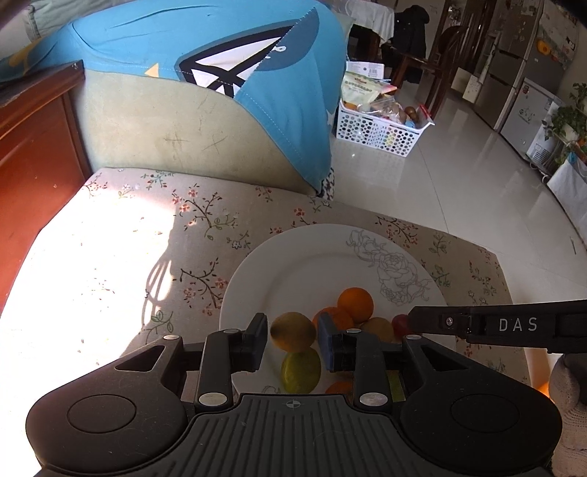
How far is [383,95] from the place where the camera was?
1.010 metres

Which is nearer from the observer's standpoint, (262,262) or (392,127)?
(262,262)

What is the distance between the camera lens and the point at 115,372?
6.4cm

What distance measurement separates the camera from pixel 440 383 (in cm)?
6.2

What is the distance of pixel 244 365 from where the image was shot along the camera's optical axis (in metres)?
0.100

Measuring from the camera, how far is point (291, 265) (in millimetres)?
242

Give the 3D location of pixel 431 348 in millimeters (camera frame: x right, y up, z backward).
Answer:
(50, -34, -86)

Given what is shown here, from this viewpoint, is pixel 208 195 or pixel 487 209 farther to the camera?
pixel 487 209

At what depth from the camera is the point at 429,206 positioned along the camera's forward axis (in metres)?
0.937

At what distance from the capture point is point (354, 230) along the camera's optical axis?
0.270 m

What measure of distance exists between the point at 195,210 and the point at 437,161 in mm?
1332

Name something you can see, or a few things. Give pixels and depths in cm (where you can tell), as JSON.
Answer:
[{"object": "green fruit", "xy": [301, 370], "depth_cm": 17.1}, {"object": "white plate", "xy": [312, 257], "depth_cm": 25.1}, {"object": "brownish fruit", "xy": [377, 326]}, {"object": "yellow-brown fruit", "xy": [292, 331], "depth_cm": 13.8}]

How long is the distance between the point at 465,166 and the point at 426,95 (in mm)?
1106

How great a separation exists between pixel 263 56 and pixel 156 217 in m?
0.192

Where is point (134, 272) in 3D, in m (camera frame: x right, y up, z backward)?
(-0.148, -0.018, -0.221)

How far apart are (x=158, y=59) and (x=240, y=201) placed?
0.179m

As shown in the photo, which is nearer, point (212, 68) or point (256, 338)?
point (256, 338)

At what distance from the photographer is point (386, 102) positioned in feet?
3.132
